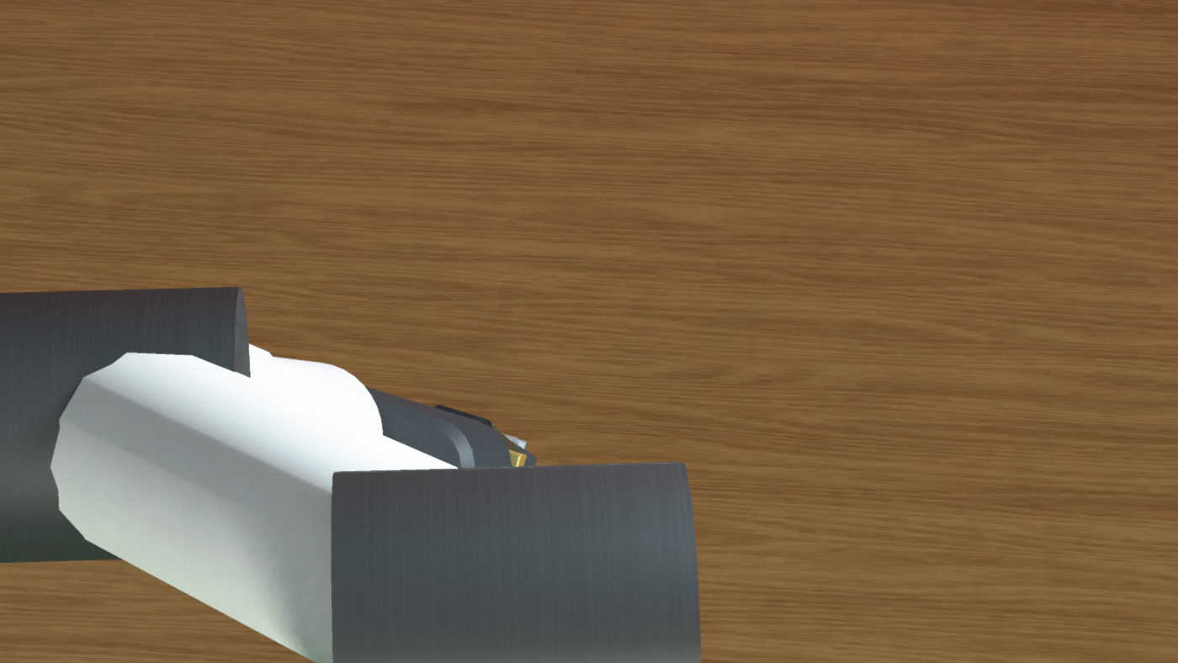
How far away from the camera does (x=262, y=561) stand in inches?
25.14

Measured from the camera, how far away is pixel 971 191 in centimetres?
236.2

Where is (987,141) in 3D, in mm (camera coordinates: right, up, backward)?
(310, 148, -2396)

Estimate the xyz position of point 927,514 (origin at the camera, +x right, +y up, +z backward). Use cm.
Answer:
(23.8, -12.9, -216.5)

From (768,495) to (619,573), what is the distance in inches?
62.60

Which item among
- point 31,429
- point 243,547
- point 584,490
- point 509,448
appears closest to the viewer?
point 584,490

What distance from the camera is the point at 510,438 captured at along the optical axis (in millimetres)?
993

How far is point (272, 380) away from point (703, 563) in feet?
4.51

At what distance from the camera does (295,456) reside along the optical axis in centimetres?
64.6

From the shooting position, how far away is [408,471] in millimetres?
611

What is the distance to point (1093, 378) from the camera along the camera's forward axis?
2247mm

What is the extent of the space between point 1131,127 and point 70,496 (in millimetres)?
1807

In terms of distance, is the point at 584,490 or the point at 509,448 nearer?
the point at 584,490

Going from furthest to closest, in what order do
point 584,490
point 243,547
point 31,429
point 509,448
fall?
point 509,448 → point 31,429 → point 243,547 → point 584,490

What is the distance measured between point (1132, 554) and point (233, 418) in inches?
61.21

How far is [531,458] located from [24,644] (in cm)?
116.9

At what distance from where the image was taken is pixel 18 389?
2.292 ft

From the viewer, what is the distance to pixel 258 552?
64.0 centimetres

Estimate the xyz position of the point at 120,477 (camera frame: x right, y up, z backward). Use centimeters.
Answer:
(-10.3, -3.2, -67.8)

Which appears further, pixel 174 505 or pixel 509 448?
pixel 509 448

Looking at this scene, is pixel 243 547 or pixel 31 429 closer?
pixel 243 547

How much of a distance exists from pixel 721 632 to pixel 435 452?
49.82 inches

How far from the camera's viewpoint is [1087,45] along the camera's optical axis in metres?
2.47
